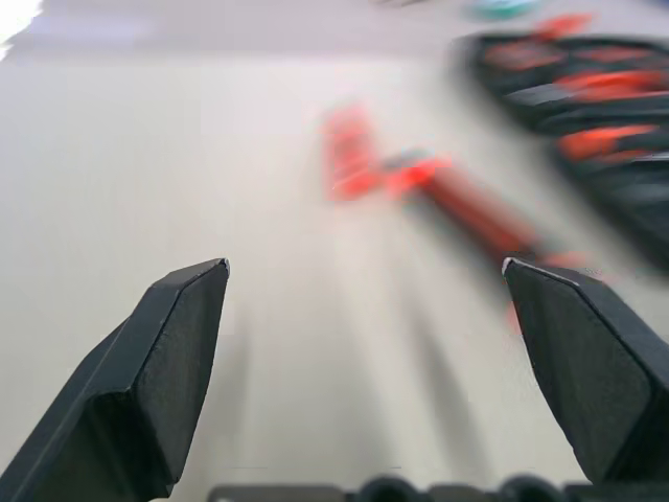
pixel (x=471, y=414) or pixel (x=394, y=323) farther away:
pixel (x=394, y=323)
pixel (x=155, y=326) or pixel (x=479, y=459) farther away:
pixel (x=479, y=459)
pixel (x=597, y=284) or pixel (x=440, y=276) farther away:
pixel (x=440, y=276)
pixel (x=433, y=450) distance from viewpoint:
5.5 inches
